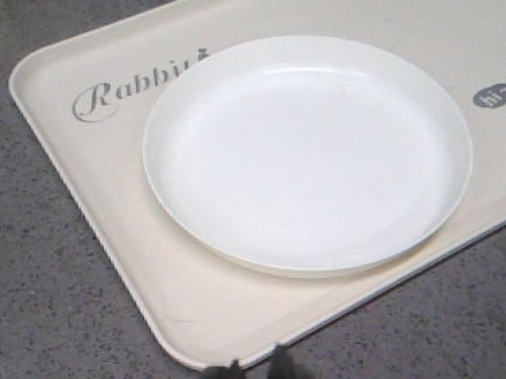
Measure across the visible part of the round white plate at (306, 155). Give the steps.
Real size ≈ 18.2 cm
Opposite edges: (143, 156), (471, 156)
Apparent size = 471 − 143 = 328 px
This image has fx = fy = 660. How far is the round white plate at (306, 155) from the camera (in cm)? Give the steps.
Distance = focal length × real size / apparent size = 660 × 18.2 / 328 = 36.6 cm
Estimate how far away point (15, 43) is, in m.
0.46
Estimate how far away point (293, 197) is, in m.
0.37
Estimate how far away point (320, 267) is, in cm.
32.9
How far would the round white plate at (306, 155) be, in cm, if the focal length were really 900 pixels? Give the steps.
Distance = focal length × real size / apparent size = 900 × 18.2 / 328 = 49.9 cm
